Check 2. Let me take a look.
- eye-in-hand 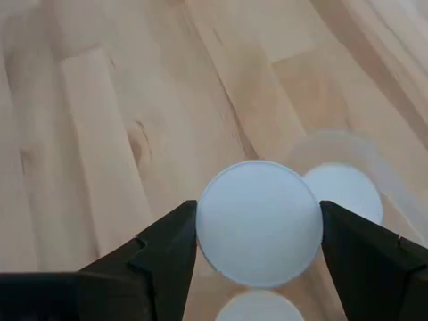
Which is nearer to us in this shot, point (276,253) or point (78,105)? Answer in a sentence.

That's point (276,253).

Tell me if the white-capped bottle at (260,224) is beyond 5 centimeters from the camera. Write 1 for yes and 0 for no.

1

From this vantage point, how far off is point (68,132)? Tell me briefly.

25.6 centimeters.

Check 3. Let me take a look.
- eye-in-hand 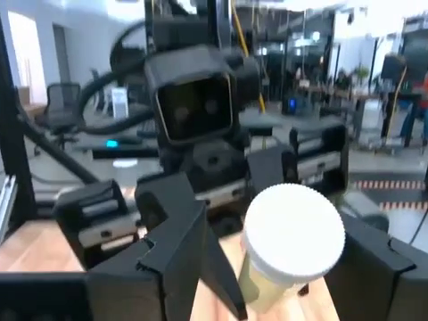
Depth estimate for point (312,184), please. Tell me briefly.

Looks like 20.4 centimeters.

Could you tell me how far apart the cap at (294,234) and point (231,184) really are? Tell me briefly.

approx 11.1 centimeters

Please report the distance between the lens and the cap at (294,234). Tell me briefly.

7.5 centimeters, roughly.

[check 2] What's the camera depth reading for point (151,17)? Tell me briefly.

28.9 centimeters or so.

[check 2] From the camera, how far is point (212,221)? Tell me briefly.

10.1 centimeters.

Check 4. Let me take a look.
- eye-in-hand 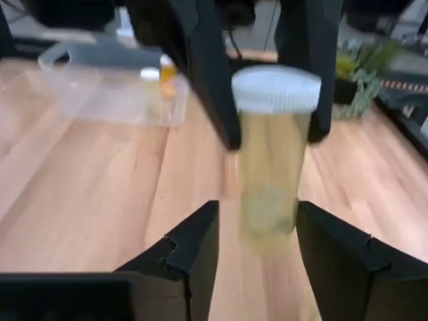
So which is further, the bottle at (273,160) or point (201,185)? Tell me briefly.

point (201,185)

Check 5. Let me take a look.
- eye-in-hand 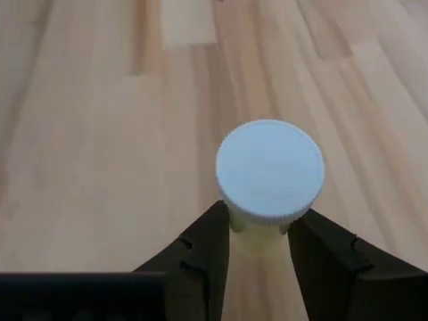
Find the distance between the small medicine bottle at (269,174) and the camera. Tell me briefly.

Depth: 6.7 centimeters.

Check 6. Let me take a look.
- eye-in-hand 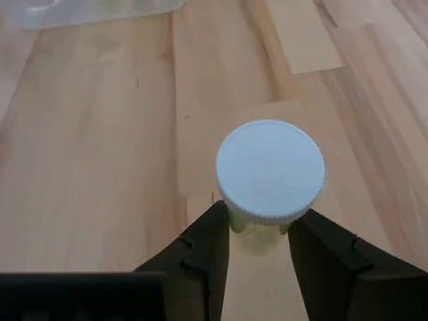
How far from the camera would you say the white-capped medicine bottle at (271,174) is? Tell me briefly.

6.7 centimeters from the camera.

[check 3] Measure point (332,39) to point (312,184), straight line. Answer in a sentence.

It's about 547.2 centimeters.

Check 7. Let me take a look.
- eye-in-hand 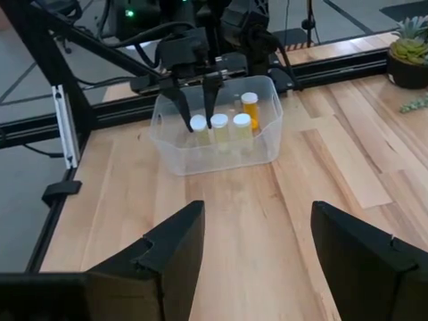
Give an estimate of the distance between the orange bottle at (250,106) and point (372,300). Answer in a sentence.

I get 42.9 centimeters.

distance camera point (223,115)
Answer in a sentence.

It's about 44.6 centimeters away.

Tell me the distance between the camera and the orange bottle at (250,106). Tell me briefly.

Approximately 47.6 centimeters.

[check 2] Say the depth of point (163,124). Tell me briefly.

Close to 24.8 centimeters.

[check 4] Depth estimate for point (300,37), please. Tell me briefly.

Around 10.7 centimeters.

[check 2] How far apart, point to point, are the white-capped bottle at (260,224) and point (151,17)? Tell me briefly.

About 26.1 centimeters apart.

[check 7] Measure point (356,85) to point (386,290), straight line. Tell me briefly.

approx 58.1 centimeters

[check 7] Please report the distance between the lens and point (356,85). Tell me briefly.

55.6 centimeters or so.

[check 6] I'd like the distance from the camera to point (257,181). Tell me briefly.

Somewhere near 6.7 centimeters.

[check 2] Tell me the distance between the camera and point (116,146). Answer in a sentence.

It's roughly 24.6 centimeters from the lens.

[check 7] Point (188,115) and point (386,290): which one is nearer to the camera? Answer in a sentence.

Point (386,290) sits closer.

